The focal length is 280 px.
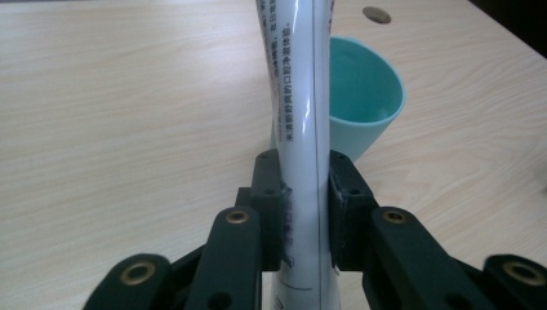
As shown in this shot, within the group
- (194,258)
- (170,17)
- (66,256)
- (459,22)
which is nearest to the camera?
(194,258)

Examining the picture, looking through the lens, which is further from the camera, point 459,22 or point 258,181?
point 459,22

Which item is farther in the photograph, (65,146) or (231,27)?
(231,27)

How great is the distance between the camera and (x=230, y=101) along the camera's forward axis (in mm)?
291

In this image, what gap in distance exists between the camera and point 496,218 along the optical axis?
0.886ft

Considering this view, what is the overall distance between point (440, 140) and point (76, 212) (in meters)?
0.36

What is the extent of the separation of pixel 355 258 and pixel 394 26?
0.45 m

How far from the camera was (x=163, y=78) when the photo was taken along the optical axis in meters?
0.29

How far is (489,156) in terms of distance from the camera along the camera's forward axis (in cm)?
31.4

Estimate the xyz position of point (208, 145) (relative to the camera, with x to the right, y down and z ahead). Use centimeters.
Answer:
(-6.0, -0.9, 25.8)

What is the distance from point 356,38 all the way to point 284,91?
1.208 feet

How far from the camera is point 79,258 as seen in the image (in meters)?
0.19

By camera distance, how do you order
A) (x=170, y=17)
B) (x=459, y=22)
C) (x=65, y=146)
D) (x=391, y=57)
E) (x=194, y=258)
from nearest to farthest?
(x=194, y=258), (x=65, y=146), (x=170, y=17), (x=391, y=57), (x=459, y=22)

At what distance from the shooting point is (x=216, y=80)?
0.30 meters

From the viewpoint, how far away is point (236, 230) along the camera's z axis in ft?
0.22

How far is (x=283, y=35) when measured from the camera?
78 millimetres

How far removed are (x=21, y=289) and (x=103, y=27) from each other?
0.27 metres

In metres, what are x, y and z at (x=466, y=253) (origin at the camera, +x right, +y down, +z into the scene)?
(0.169, 0.087, 0.244)

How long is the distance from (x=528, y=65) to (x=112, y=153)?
59.6 centimetres

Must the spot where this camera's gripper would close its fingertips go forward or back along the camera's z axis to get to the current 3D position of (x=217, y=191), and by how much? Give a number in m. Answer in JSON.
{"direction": "forward", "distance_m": 0.120}

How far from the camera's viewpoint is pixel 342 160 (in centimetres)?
9.7

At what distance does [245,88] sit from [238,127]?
0.179 feet

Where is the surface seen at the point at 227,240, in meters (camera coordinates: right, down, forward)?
(-0.010, 0.019, 0.063)

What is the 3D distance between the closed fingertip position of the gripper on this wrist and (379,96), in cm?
13.0

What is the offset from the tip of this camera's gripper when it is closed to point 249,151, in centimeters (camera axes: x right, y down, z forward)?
(-3.2, -1.1, 14.8)

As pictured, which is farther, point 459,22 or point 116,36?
point 459,22

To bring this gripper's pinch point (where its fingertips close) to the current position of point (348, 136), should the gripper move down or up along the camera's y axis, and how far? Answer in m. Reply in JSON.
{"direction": "up", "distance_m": 0.019}
